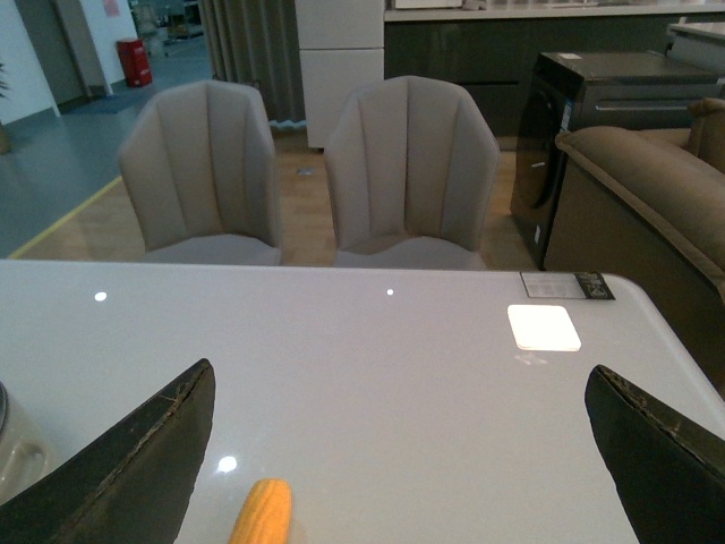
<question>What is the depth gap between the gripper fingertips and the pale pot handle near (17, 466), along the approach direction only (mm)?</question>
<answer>162 mm</answer>
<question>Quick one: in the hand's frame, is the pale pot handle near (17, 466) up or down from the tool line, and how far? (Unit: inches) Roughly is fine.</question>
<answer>10 in down</answer>
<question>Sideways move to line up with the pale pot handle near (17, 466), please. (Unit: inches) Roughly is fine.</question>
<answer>11 in to the left</answer>
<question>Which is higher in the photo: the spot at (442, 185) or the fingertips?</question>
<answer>the spot at (442, 185)</answer>
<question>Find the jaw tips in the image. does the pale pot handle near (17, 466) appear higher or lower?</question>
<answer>lower</answer>
